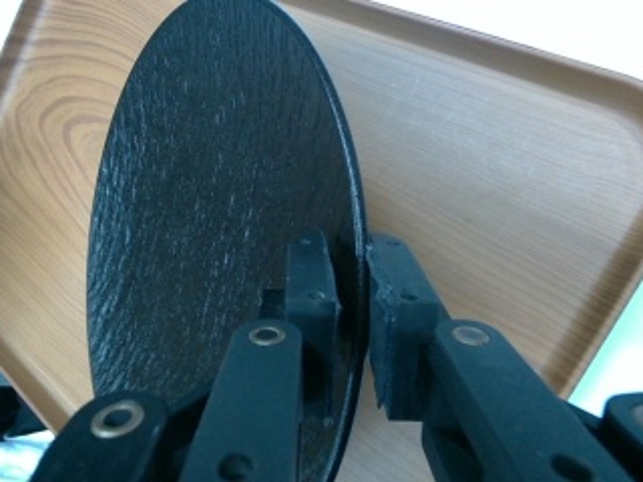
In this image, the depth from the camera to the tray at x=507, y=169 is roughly 16.9 cm.
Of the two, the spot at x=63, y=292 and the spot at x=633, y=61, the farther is the spot at x=63, y=292.
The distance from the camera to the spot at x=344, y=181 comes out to 10.4 cm.
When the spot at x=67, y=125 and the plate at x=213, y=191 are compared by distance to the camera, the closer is the plate at x=213, y=191.
